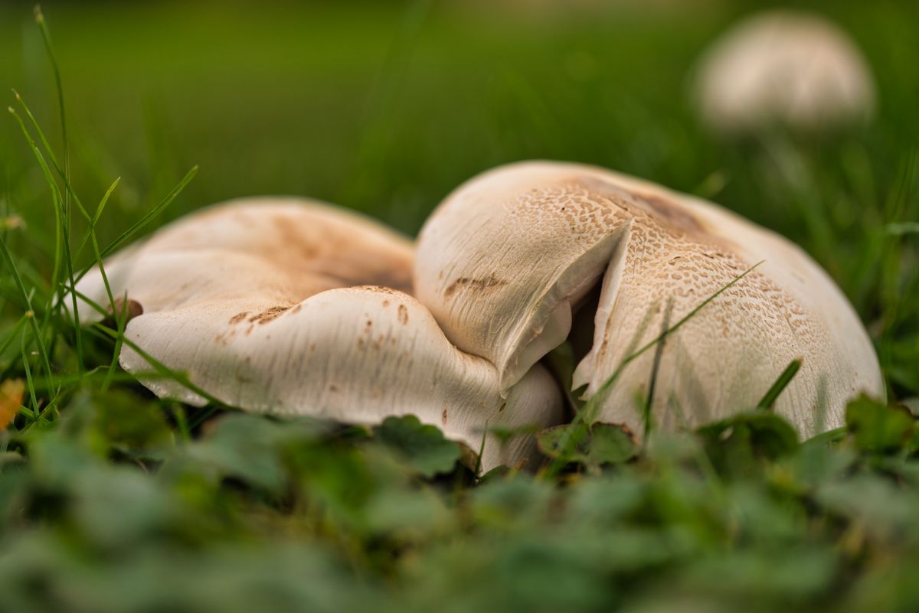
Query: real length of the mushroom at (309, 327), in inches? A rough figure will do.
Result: 4 inches
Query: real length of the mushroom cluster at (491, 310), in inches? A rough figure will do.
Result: 6 inches
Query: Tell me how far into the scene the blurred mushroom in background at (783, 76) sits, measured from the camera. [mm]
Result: 575 millimetres
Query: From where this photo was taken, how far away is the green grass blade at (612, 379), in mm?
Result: 241 millimetres
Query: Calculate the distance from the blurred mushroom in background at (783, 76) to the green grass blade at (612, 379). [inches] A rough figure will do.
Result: 15 inches
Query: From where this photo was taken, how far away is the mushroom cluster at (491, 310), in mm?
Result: 258 millimetres
